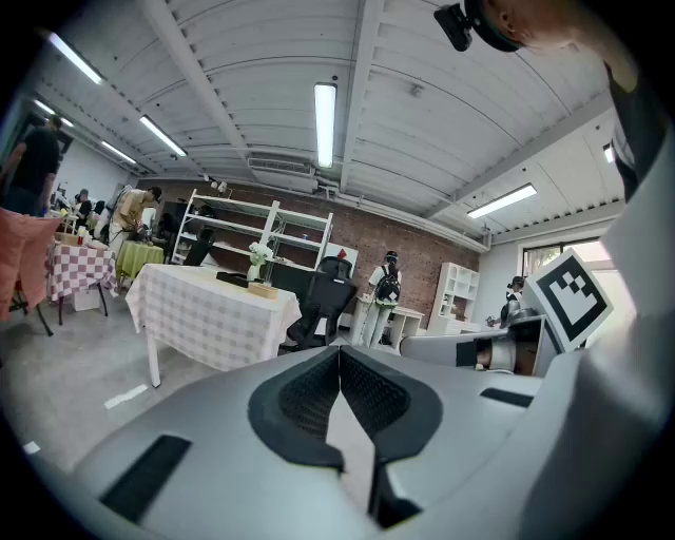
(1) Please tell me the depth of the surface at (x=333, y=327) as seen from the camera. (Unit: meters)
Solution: I'd say 1.459m.
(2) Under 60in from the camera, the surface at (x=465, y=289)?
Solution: No
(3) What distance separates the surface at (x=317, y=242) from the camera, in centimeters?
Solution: About 315.5cm.
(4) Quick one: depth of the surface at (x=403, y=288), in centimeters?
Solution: It's roughly 323.9cm from the lens.
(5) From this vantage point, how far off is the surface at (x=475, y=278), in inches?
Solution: Close to 120.2in.
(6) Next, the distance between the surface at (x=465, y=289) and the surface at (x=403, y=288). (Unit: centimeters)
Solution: About 150.9cm, straight-line.
